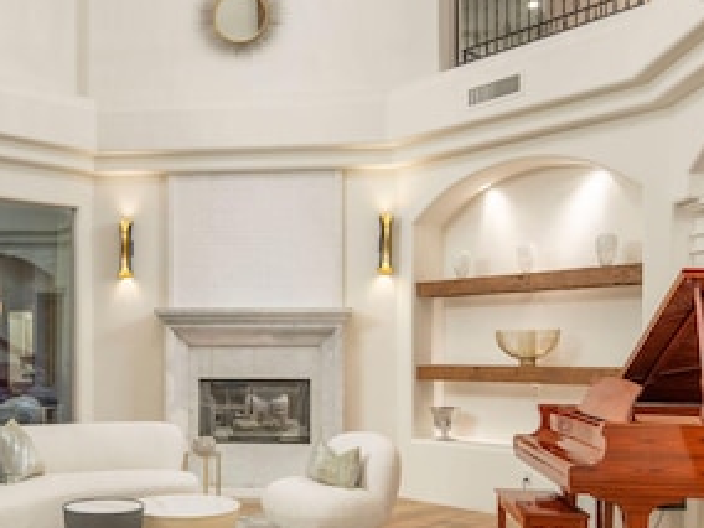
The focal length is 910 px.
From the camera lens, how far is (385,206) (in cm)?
812

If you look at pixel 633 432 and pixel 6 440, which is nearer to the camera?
pixel 633 432

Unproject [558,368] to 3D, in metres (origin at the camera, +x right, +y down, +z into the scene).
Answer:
(1.54, 0.79, 7.28)

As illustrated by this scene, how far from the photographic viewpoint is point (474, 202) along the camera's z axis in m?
8.17

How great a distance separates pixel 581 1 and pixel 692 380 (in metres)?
7.77

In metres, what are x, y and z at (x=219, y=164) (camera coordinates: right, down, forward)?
(-1.18, -0.88, 7.99)

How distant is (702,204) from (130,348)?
4665mm

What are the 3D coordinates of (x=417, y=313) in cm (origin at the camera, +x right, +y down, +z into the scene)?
(54, 43, 801)

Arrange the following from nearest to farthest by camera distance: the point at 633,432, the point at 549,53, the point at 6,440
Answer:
the point at 633,432
the point at 6,440
the point at 549,53

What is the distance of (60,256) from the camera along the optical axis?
25.8 ft

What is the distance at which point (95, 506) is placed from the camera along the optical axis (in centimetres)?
483

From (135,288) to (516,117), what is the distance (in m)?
3.53

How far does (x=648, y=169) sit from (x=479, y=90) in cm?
145

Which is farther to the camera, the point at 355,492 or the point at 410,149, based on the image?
the point at 410,149

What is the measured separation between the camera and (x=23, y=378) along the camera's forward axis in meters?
7.58

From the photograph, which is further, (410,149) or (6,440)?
(410,149)

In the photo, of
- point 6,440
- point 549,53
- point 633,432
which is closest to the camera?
point 633,432

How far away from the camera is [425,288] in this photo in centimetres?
798

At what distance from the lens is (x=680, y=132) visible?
20.6 feet

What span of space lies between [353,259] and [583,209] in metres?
1.92

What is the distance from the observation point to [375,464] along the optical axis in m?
6.04

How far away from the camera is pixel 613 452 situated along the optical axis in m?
4.66

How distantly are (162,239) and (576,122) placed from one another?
358 cm
